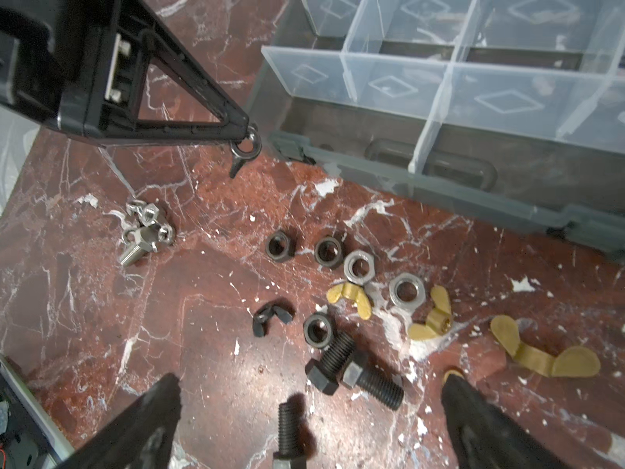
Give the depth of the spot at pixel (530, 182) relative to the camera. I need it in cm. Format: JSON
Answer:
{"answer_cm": 18.4}
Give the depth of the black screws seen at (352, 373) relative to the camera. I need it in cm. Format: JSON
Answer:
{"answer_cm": 17.7}
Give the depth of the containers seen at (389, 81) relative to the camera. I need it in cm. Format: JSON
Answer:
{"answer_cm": 19.1}
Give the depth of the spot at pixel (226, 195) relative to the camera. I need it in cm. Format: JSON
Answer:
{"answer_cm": 27.6}
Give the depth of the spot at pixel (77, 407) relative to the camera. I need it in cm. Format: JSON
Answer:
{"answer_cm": 29.3}
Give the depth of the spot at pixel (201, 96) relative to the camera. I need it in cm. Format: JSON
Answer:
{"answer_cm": 15.3}
